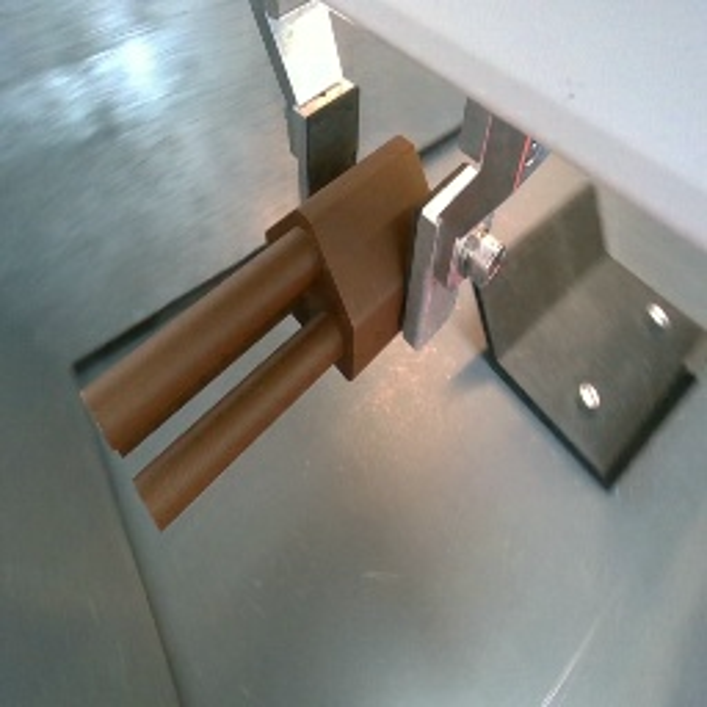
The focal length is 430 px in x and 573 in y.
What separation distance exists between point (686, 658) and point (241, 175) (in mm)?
308

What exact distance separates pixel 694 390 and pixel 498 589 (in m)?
0.16

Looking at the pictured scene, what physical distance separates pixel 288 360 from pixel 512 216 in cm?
26.9

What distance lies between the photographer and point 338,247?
11.8cm

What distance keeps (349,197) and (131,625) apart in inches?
6.19

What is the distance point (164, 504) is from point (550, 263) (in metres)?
0.25

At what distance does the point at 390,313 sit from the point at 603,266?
0.772ft

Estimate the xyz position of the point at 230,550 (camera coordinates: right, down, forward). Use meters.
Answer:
(-0.055, 0.071, 0.208)

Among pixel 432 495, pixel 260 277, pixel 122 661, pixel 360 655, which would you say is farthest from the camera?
pixel 432 495

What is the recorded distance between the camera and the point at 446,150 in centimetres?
37.1

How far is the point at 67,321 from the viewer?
0.25m

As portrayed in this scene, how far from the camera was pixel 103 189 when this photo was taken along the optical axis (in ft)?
0.84

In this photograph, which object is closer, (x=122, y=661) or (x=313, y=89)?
(x=313, y=89)

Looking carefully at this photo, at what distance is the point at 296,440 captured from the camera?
23.7 cm

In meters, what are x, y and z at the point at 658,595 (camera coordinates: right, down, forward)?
(0.146, 0.083, 0.199)

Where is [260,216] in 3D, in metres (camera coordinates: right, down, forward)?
(-0.058, -0.072, 0.297)

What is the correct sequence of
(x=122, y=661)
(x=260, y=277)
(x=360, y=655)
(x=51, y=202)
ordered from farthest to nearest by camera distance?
(x=51, y=202) > (x=360, y=655) > (x=122, y=661) > (x=260, y=277)

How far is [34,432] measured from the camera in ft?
0.67

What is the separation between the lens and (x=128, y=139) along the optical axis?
0.860 feet

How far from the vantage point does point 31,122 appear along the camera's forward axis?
241 mm

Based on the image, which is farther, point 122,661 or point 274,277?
point 122,661

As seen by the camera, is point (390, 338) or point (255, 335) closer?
point (255, 335)

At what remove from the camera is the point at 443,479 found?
0.23m
